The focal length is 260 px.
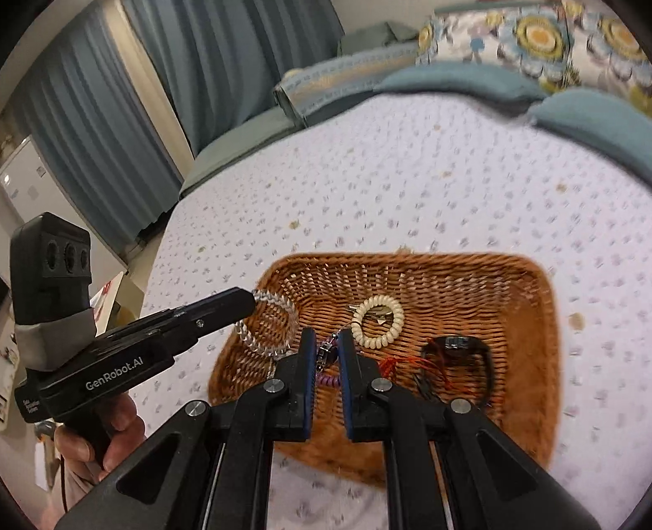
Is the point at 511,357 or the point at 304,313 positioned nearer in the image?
the point at 511,357

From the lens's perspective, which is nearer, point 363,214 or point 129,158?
point 363,214

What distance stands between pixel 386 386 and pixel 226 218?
0.57 metres

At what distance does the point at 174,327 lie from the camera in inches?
4.32

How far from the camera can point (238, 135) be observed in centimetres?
147.2

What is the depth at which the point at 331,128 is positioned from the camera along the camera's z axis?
78.6 cm

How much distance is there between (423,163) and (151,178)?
7.159 feet

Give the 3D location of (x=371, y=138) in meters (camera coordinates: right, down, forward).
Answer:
(0.118, -0.329, 0.600)

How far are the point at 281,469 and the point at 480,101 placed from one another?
0.85 metres

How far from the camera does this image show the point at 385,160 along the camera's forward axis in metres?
0.49

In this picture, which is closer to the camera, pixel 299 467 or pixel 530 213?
pixel 299 467

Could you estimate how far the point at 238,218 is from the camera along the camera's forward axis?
54.4cm

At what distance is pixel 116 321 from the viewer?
2.238 feet

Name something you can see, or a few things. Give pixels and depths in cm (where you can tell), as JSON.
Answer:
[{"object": "brown wicker basket", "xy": [533, 326], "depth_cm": 15.0}, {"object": "small metal clasp", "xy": [327, 354]}, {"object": "black watch", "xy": [464, 354], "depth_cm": 16.4}, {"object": "clear bead bracelet", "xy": [270, 326]}, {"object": "cream coil band", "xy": [378, 322]}, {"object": "red cord", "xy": [393, 364]}]

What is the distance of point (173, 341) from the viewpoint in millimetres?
104

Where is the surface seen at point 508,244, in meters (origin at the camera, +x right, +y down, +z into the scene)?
(0.224, -0.026, 0.257)

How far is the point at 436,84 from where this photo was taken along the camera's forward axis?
0.59 m

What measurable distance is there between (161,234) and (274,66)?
1.83 meters
